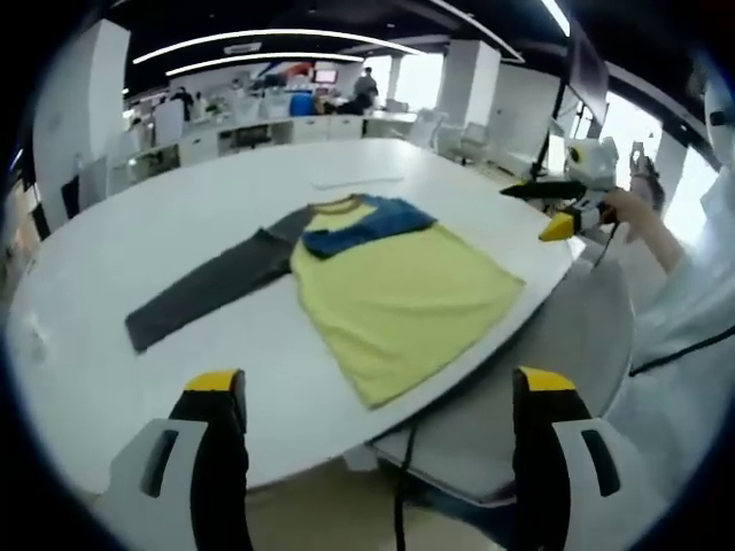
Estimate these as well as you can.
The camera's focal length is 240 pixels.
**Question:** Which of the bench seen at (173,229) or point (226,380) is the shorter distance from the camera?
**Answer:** point (226,380)

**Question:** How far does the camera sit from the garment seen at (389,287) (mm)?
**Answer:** 374 millimetres

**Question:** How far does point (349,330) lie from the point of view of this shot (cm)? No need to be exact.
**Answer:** 30 centimetres

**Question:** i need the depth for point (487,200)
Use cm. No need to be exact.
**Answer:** 74 centimetres

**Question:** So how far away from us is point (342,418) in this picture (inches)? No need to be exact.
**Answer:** 9 inches

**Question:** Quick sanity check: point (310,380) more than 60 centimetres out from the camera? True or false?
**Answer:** false

